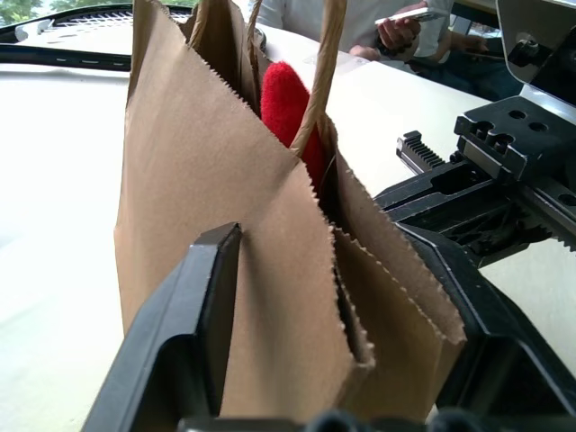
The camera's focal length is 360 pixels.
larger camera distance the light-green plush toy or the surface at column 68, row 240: no light-green plush toy in view
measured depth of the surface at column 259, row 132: 9.5 cm
